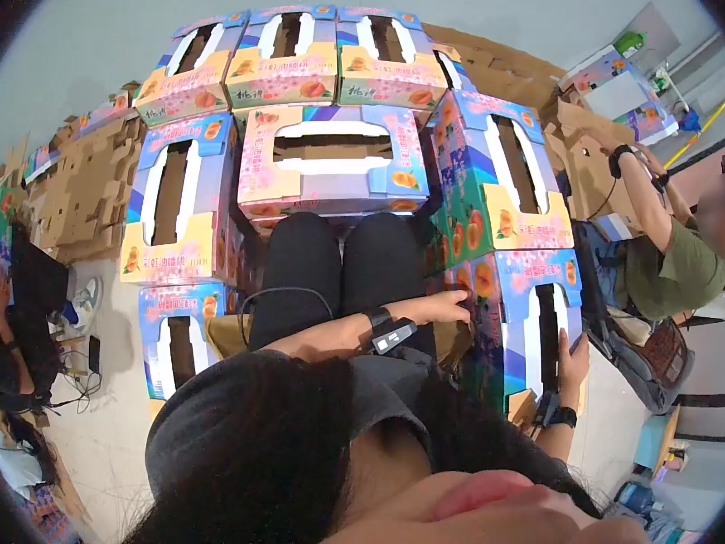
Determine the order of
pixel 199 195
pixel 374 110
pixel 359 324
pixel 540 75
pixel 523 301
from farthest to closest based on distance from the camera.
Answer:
pixel 540 75 → pixel 374 110 → pixel 199 195 → pixel 523 301 → pixel 359 324

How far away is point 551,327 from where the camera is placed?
0.462 metres

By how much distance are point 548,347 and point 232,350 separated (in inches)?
24.12

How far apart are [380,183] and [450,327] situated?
1.059 feet

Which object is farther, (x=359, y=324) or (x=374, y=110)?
(x=374, y=110)

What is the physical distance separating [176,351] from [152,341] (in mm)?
149

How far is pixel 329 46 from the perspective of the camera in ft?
1.606

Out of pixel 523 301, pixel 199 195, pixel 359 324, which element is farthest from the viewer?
pixel 199 195

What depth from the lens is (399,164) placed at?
560 millimetres

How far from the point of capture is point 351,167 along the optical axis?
0.544 m

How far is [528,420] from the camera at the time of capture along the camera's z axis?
0.389 m

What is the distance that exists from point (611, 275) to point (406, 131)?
715 mm

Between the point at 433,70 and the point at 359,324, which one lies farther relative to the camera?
the point at 433,70

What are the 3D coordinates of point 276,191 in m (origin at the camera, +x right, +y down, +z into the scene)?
(-0.168, -0.157, 0.509)

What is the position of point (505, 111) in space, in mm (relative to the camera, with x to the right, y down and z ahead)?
(343, -388, 524)

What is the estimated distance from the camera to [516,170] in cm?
59.4

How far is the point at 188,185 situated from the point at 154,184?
96mm

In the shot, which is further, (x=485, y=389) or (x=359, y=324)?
(x=485, y=389)

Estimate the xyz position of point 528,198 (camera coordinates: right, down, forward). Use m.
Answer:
(0.416, -0.185, 0.591)

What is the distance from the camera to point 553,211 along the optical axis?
19.56 inches

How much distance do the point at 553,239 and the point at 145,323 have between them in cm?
93.0

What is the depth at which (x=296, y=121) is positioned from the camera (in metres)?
0.538

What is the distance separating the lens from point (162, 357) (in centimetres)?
49.5
